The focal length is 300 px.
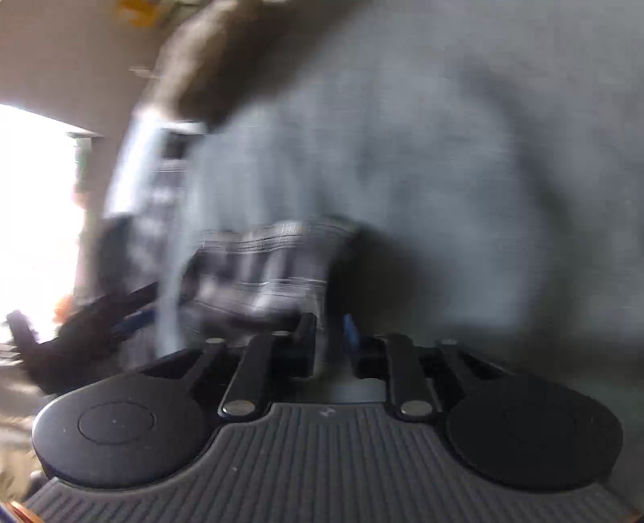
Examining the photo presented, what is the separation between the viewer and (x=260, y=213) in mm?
270

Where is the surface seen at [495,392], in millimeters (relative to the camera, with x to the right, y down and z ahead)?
(41, 29, 60)

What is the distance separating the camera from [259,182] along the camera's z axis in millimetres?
278

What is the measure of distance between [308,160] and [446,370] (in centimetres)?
20.7

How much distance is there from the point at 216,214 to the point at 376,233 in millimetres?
217

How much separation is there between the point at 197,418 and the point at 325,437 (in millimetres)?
27

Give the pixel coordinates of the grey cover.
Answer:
(442,160)

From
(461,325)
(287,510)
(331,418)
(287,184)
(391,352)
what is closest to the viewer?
(287,510)

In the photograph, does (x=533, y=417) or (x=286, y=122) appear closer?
(x=533, y=417)

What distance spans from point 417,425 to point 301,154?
0.236 metres

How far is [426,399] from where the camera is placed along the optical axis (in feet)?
0.207

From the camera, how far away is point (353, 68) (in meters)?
0.218

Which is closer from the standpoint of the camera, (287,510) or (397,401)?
(287,510)

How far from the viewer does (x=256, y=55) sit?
327 millimetres

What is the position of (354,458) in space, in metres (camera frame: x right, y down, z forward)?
(0.005, 0.033, 0.047)

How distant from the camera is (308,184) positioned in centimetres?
23.4

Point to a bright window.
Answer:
[32,201]

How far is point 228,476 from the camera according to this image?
4.1 centimetres

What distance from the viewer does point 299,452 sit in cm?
4.8
